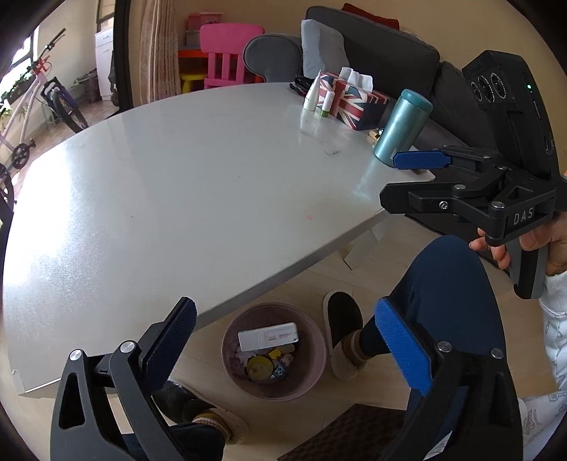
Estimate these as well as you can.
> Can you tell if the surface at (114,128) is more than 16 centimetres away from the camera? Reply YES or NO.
YES.
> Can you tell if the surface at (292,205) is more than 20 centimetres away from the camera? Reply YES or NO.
YES.
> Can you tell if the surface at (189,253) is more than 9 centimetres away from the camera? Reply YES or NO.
YES.
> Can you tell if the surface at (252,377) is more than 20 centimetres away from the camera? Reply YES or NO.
YES.
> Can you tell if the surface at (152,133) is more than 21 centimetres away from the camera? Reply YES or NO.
YES.
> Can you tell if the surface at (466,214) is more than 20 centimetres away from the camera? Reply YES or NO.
NO.
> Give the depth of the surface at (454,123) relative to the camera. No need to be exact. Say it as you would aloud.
Eighty-eight centimetres.
